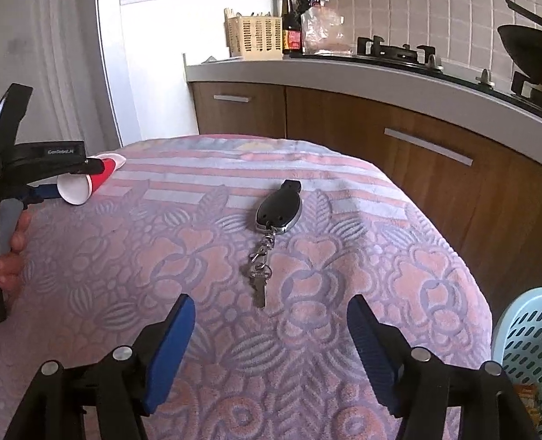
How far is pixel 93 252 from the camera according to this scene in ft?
0.687

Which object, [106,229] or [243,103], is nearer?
[106,229]

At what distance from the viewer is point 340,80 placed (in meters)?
0.388

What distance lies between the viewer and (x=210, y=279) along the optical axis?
187mm

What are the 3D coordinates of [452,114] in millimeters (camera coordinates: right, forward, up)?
(238, 280, 143)

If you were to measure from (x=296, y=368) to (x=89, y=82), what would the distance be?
3.612ft

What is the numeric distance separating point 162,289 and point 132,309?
0.027 meters

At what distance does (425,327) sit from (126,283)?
8.47 inches

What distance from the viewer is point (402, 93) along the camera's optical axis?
32.3 cm

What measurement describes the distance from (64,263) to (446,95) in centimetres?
47.4

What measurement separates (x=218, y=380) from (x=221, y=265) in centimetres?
8.8

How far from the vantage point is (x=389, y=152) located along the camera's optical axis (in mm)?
399

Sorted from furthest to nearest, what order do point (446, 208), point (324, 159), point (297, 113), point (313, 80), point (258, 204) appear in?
point (297, 113)
point (313, 80)
point (446, 208)
point (324, 159)
point (258, 204)

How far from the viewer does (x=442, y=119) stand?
0.970ft

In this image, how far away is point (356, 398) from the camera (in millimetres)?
114

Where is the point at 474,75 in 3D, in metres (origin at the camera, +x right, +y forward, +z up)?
(0.627, 0.575, 0.461)

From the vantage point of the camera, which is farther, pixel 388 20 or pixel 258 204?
pixel 388 20

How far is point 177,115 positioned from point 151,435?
0.819 metres

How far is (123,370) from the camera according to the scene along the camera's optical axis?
63 mm

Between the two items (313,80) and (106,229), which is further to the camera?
(313,80)

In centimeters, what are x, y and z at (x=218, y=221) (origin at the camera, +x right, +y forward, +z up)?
(-4.6, 23.8, -0.1)

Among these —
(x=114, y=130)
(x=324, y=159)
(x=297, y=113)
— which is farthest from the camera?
(x=114, y=130)

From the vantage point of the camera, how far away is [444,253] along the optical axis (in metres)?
0.195
